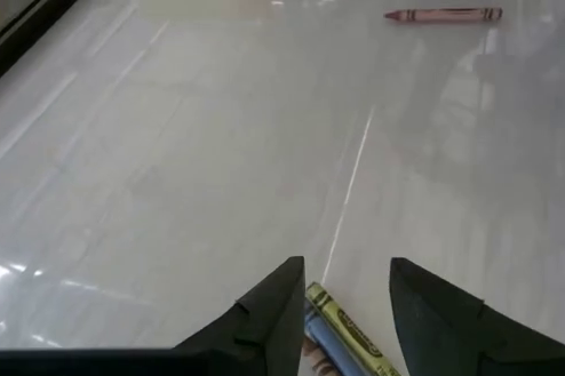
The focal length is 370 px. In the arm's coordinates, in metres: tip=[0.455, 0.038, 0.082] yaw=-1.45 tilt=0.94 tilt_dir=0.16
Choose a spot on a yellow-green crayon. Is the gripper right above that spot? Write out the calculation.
Yellow-green crayon: pixel (360, 350)
Spot straight below the gripper: (348, 340)
Offset right in the picture ~ 0.005 m
Offset up in the picture ~ -0.005 m
Picture right, in the arm's axes = (cos(yaw), sin(yaw)) = (cos(-1.45), sin(-1.45)) = (0.121, -0.993)
Picture up, in the arm's axes = (-sin(yaw), cos(yaw)) = (0.993, 0.121)
Move = offset right * picture right + offset up * picture up = 0.005 * (0.121, -0.993) + (-0.005) * (0.993, 0.121) = (-0.004, -0.006) m
Goal = tip + move = (0.455, 0.038) + (-0.004, -0.006) = (0.451, 0.032) m
Distance to move = sqrt((-0.004)**2 + (-0.006)**2) = 0.007 m
Lined up (within 0.02 m)? 0.007 < 0.02, so yes
